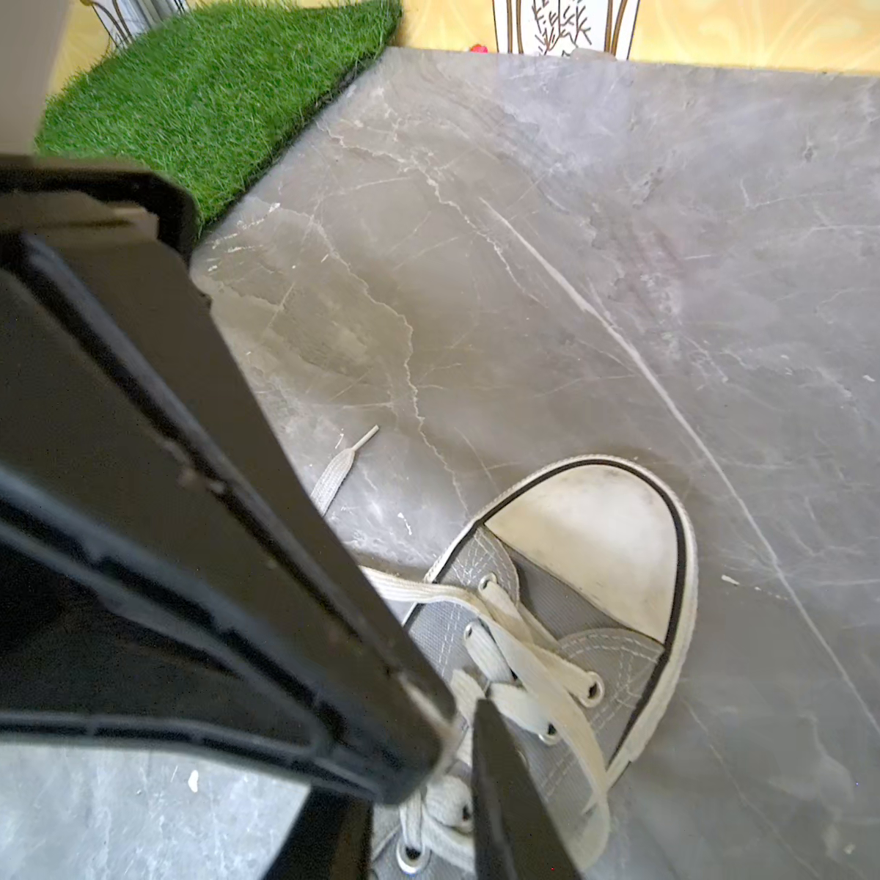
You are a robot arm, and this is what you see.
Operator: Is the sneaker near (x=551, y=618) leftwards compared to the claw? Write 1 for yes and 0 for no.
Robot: 0
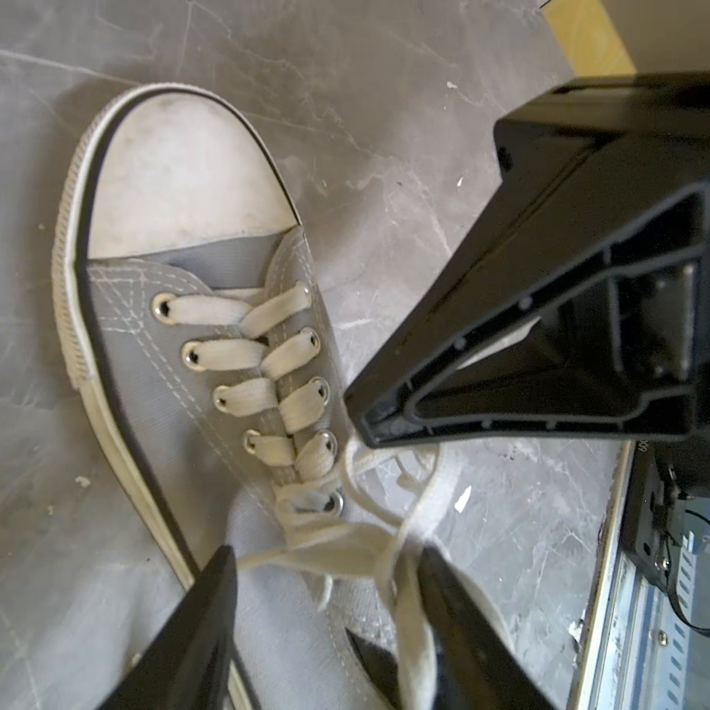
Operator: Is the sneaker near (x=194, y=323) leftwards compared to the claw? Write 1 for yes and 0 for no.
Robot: 1
